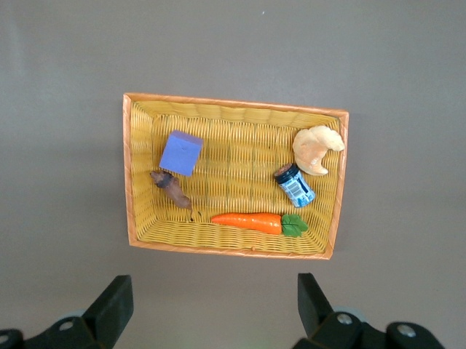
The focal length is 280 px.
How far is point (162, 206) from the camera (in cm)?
57.3
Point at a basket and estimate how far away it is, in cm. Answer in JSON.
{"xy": [248, 136], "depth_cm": 55.2}
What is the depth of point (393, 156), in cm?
56.5
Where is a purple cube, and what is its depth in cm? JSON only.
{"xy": [182, 150], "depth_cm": 49.3}
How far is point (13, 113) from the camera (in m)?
0.543
